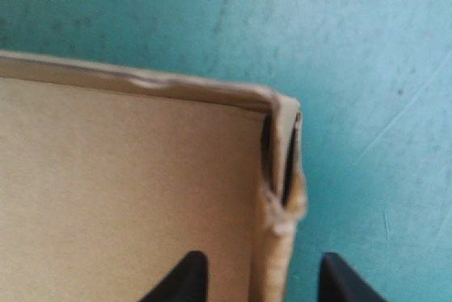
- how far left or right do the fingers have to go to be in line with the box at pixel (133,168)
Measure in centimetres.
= left 5.8
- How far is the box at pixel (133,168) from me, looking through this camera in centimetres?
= 18.1
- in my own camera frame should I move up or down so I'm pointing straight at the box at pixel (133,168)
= up
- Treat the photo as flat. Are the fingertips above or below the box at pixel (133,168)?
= below
